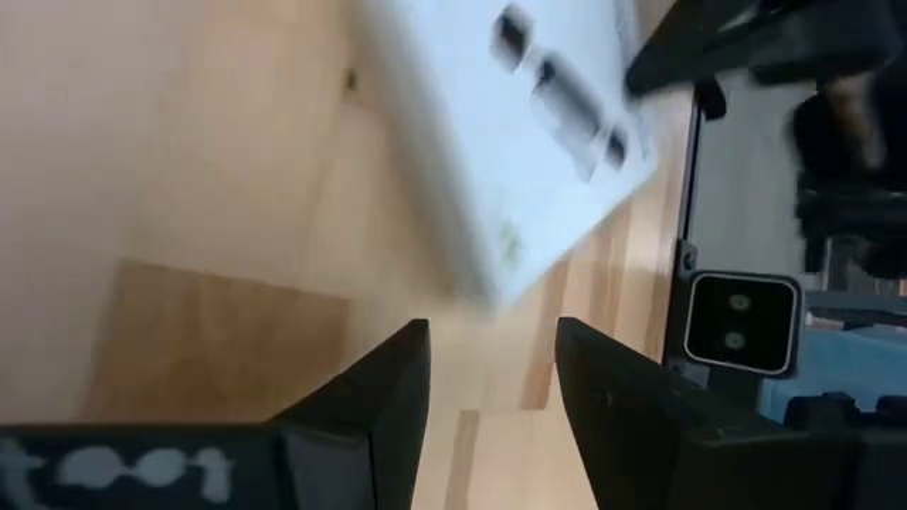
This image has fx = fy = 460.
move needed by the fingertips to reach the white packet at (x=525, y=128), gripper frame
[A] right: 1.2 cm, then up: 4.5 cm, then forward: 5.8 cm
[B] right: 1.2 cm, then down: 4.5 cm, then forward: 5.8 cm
A
